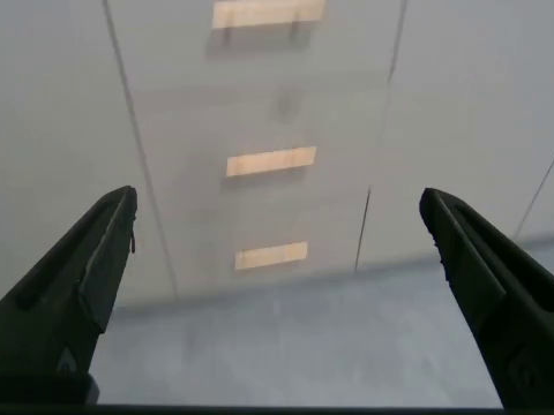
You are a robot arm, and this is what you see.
So how far away from us is the spot at (118, 137) in this picture? In inches, please.
Somewhere near 22.4 inches.
How far away from the viewer does the spot at (127, 345) sit? In inches, please.
I'd say 30.9 inches.
camera to the spot at (327, 279) distance pls
In inches, please.
Roughly 36.4 inches from the viewpoint.
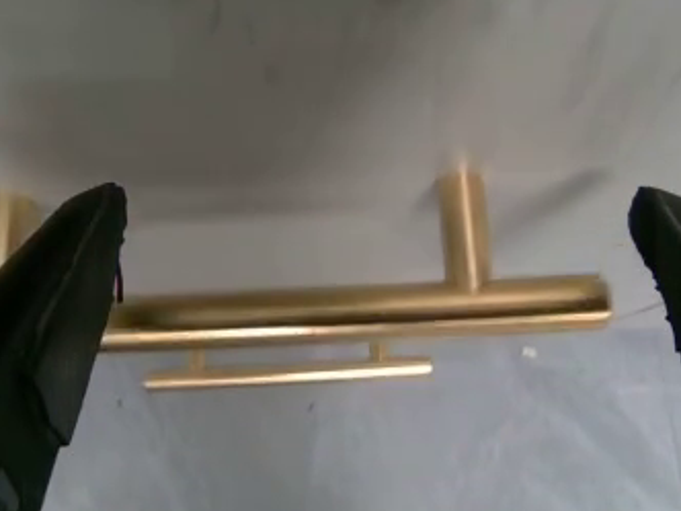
So how far away from us is the spot at (234, 466) in this picture? In inches, please.
Somewhere near 20.4 inches.
How far away from the viewer does the spot at (614, 360) sit? In inches, please.
I'd say 21.3 inches.
camera to the spot at (183, 423) distance pls
In inches, please.
Roughly 20.7 inches from the viewpoint.
